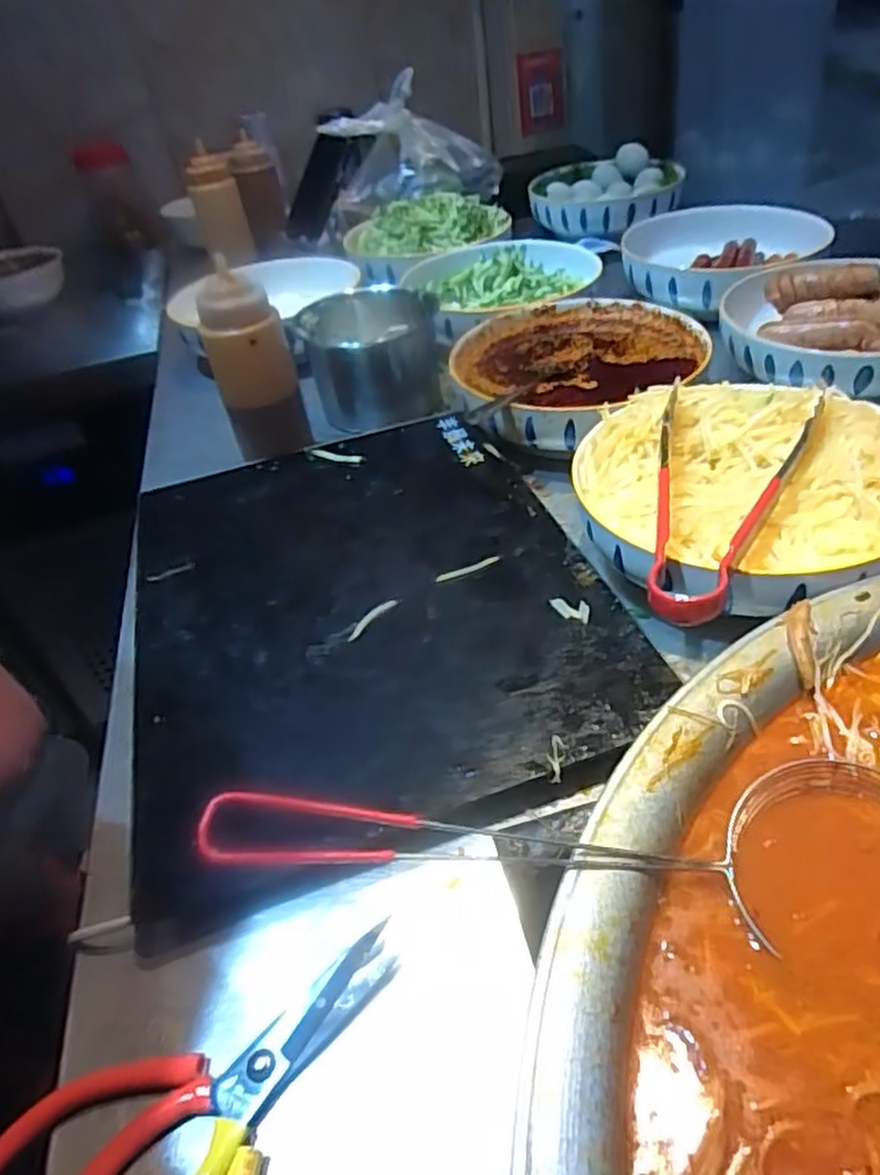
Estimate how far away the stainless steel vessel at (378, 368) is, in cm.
71.3
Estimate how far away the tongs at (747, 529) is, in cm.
42.2
